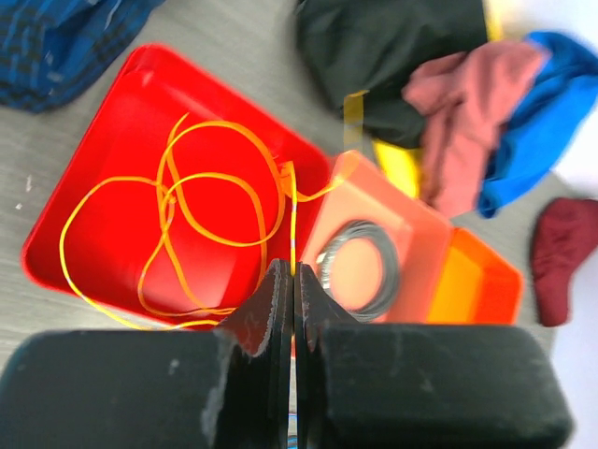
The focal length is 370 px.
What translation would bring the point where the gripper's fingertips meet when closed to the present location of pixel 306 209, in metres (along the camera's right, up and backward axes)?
(0.009, 0.035, -0.195)

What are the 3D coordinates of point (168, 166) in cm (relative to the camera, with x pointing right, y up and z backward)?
(-11.3, 5.2, -31.5)

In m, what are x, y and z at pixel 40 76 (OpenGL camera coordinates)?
(-0.173, 0.100, -0.243)

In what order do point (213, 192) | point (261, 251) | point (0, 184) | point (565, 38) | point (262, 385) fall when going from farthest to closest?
1. point (565, 38)
2. point (261, 251)
3. point (213, 192)
4. point (0, 184)
5. point (262, 385)

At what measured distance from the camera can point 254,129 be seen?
0.34m

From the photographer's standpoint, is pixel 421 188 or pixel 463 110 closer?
pixel 463 110

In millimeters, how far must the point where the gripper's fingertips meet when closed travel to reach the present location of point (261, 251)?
214

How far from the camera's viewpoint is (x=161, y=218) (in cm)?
31.2

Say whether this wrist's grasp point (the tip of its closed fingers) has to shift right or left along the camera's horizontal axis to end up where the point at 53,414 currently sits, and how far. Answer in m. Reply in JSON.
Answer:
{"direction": "left", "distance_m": 0.016}

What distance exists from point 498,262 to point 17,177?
21.53 inches

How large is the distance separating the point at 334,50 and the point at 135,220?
9.22 inches

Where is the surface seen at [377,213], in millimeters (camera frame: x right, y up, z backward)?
(95, 16, -446)

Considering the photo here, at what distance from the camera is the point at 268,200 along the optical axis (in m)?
0.37

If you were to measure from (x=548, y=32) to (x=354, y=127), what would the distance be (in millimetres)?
226

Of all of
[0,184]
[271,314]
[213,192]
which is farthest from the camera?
[213,192]

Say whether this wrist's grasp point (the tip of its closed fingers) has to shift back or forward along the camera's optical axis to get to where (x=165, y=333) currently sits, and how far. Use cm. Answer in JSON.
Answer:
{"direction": "back", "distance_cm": 11.6}

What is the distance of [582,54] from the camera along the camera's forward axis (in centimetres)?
38.2

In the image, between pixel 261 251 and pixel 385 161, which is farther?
pixel 385 161

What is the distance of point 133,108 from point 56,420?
31.6 centimetres

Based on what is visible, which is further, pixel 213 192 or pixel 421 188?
pixel 421 188

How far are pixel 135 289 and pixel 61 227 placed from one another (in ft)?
0.24

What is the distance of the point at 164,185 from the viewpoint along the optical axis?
0.31m

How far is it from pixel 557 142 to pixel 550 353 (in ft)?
1.60

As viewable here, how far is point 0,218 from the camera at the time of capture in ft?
0.84

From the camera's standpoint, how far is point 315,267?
1.303 feet

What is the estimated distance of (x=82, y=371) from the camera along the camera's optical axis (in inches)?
1.23

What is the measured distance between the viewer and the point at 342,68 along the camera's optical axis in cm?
34.2
